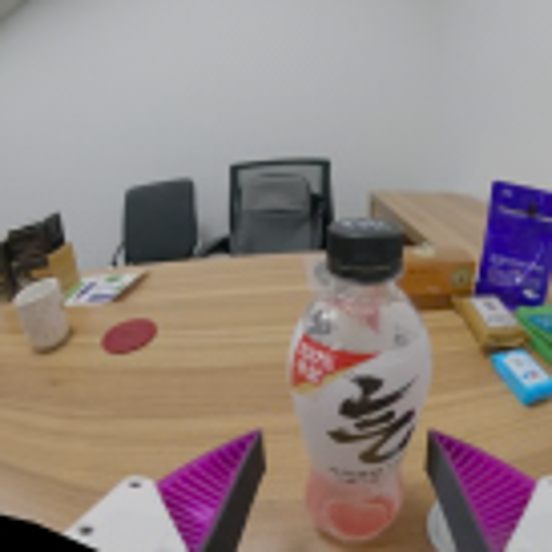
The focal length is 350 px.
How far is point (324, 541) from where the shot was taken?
0.635 ft

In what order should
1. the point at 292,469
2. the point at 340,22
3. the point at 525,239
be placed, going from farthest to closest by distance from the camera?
the point at 340,22 > the point at 525,239 > the point at 292,469

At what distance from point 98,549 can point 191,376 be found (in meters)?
0.340

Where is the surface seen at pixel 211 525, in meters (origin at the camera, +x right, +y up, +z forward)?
(-0.023, -0.072, 0.083)

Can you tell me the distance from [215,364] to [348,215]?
4.977 feet

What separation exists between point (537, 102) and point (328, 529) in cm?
129.3

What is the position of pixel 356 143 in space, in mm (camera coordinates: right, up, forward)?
(380, 679, 1662)

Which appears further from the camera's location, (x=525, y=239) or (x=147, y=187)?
(x=147, y=187)

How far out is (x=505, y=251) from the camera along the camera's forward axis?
1.481ft

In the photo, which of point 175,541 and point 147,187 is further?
point 147,187

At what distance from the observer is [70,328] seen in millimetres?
524

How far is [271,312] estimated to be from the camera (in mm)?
518

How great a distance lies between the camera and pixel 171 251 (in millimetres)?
1577

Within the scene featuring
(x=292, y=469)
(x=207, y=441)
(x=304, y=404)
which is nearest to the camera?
(x=304, y=404)

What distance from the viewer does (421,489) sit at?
0.221 m

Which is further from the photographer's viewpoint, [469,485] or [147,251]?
[147,251]

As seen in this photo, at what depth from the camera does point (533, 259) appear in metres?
0.425

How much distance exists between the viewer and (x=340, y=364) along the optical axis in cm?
13.1

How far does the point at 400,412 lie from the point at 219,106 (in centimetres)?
177.7

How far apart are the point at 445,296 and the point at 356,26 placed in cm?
163.0

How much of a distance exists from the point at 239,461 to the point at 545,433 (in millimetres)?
299

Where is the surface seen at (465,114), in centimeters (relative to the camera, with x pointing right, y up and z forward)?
(81.8, 76.6, 132.2)

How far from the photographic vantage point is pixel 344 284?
5.19 inches
